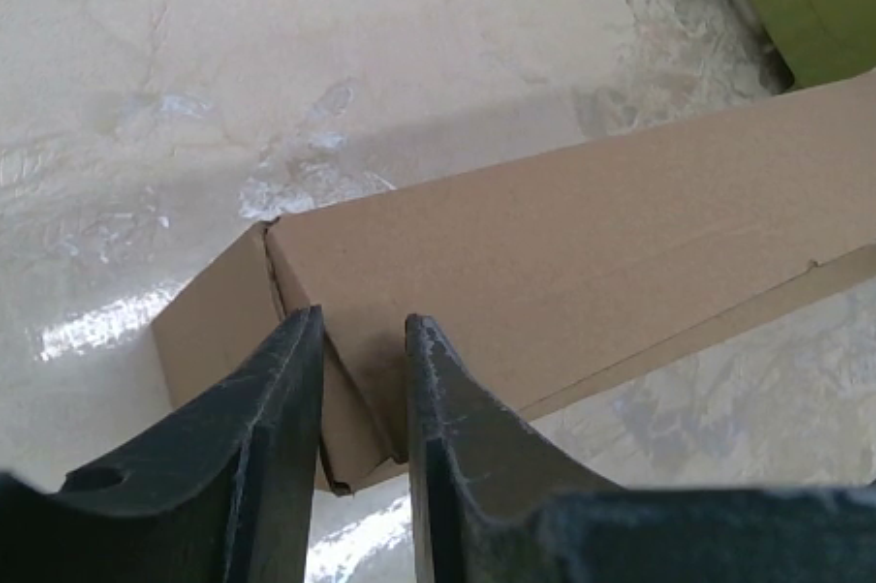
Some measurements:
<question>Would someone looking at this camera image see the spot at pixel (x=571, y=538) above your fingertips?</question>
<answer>no</answer>
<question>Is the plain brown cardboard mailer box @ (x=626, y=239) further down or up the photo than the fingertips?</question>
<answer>up</answer>
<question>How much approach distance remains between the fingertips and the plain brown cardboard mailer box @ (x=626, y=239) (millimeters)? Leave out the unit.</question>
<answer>39</answer>
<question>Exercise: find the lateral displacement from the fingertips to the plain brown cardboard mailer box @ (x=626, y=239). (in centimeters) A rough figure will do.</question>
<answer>right: 6</answer>
